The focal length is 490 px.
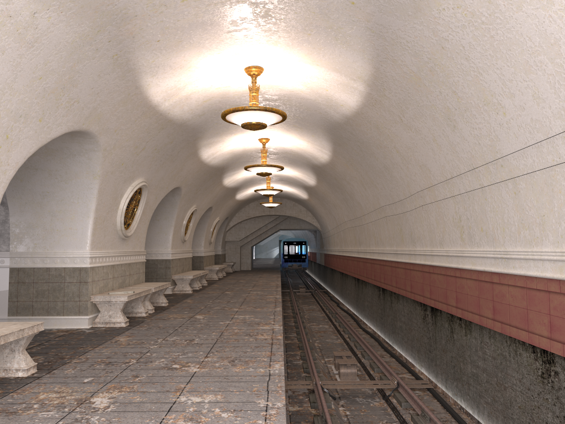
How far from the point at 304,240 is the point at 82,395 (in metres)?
35.9

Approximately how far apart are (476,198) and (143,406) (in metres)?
4.39

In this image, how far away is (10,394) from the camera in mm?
4275

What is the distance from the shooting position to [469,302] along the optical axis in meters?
6.44

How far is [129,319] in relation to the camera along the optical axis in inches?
347

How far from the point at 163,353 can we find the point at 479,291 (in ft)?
13.1

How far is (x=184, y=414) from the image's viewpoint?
373 centimetres

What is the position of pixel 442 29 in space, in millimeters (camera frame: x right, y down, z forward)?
(1505, -1718, 4610)

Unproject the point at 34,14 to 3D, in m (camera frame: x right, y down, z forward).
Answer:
(-2.17, -1.73, 4.29)

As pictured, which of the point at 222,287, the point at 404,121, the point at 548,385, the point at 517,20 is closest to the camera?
the point at 517,20

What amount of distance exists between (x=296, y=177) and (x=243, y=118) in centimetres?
1081

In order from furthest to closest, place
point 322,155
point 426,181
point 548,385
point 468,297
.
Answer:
point 322,155 → point 426,181 → point 468,297 → point 548,385

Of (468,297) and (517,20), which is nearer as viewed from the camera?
(517,20)

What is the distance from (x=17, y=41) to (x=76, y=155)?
10.3 feet

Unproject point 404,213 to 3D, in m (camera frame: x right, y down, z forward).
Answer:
(2.33, 0.04, 9.35)

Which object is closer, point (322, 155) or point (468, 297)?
point (468, 297)

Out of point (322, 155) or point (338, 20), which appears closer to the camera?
point (338, 20)

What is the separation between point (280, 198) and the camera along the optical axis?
87.5 feet

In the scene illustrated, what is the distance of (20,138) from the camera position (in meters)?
5.30

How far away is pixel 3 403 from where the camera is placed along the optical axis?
4028 millimetres

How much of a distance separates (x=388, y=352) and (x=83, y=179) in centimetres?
704

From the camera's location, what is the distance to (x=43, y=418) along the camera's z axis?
3654mm

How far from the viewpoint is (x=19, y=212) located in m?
7.95
